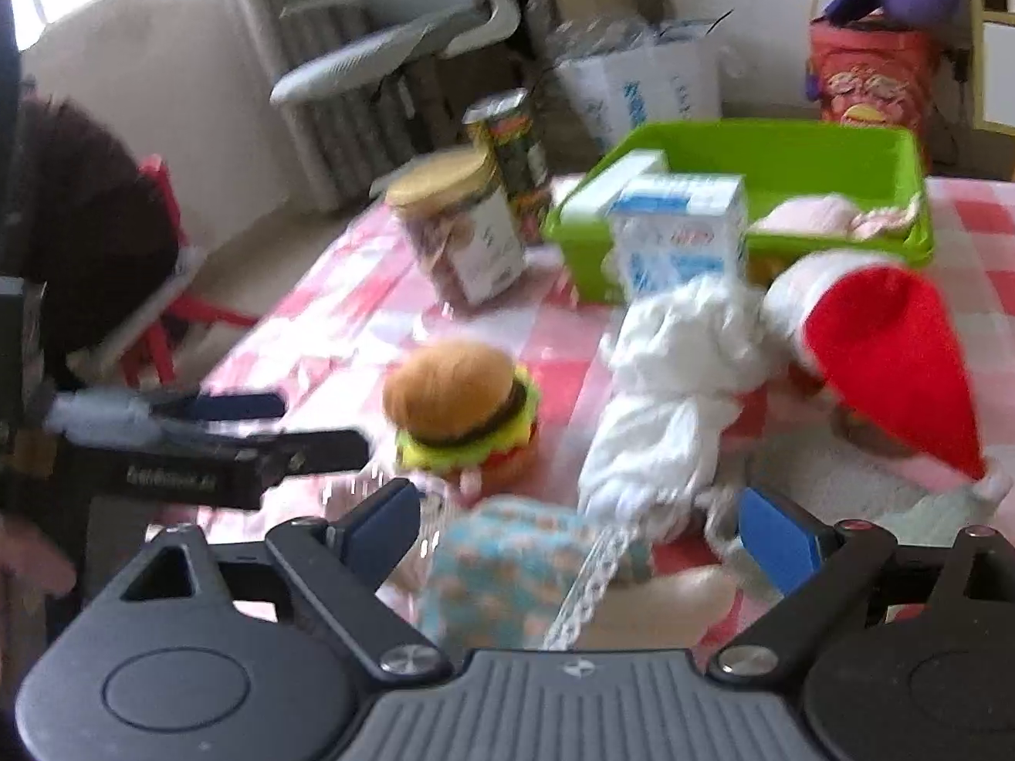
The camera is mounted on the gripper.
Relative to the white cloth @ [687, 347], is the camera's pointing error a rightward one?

No.

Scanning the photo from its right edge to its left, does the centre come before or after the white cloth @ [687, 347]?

After.

